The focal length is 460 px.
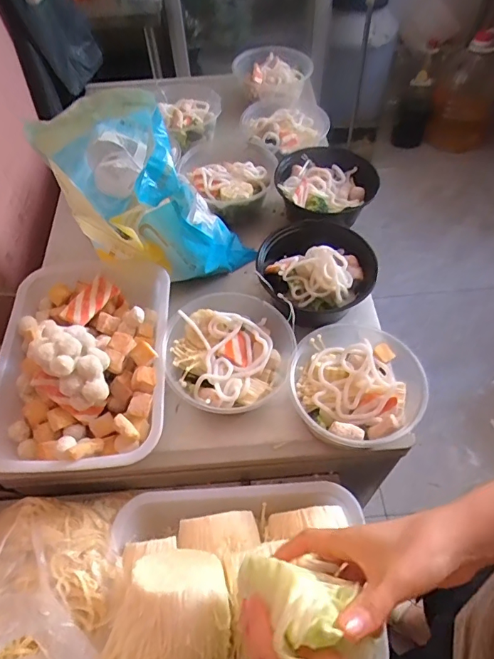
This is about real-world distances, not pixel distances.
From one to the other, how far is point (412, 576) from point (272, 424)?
0.287 m

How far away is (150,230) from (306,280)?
235 millimetres

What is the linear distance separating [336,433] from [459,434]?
1227 mm

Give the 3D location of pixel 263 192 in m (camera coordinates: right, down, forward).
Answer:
(0.027, -0.231, 0.770)

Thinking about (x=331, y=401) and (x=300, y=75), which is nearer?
(x=331, y=401)

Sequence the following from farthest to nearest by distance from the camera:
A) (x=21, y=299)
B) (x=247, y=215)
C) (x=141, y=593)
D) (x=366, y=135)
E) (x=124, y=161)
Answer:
(x=366, y=135)
(x=247, y=215)
(x=124, y=161)
(x=21, y=299)
(x=141, y=593)

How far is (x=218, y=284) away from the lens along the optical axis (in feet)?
2.431

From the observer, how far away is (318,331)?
57.6 cm

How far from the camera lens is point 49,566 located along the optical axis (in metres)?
0.490

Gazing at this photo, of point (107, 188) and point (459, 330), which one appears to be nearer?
point (107, 188)

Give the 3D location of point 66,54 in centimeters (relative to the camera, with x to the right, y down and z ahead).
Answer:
(-38.7, -59.0, 97.9)

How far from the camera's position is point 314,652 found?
295 millimetres

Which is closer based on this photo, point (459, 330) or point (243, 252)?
point (243, 252)

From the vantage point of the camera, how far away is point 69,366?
1.588 ft

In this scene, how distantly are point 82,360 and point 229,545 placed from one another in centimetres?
26.2

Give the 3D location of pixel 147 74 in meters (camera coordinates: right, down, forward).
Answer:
(-0.398, -1.023, 1.832)

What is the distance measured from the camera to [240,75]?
993mm

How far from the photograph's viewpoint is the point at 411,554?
323mm

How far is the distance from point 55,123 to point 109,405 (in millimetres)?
338

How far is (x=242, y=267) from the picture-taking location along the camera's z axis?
29.21 inches

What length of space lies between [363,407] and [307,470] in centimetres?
15.5

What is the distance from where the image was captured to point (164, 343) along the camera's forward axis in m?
0.574

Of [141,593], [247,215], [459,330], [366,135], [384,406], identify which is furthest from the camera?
[366,135]
